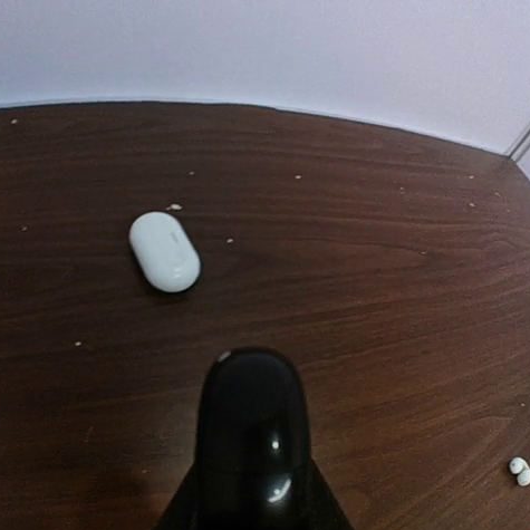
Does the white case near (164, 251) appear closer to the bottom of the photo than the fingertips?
No.
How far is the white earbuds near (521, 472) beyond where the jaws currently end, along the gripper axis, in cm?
That'd be 8.8 centimeters.
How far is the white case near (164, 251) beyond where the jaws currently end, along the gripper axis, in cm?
That'd be 17.4 centimeters.
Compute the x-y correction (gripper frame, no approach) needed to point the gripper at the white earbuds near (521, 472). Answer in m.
Shift 0.236 meters right and 0.166 meters down.
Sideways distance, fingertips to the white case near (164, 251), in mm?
Estimate: 61 millimeters left.
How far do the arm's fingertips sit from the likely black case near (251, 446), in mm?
The gap is 33 millimeters.
